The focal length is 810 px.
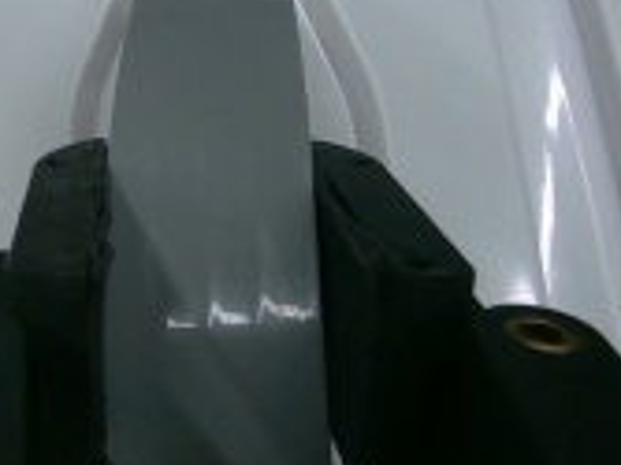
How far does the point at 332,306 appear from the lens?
0.091m

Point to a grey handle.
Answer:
[210,169]

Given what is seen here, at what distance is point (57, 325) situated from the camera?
74mm

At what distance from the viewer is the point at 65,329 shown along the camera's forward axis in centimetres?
7.4

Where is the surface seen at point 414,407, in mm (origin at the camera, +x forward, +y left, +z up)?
(85, -10, -17)

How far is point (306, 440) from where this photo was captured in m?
0.088

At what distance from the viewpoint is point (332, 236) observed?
91 mm

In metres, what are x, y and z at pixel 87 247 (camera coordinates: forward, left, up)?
(0.077, 0.022, -0.002)

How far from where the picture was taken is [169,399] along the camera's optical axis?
0.086 metres

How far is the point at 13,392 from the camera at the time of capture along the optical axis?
0.204 feet

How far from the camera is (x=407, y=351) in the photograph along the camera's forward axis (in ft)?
0.271
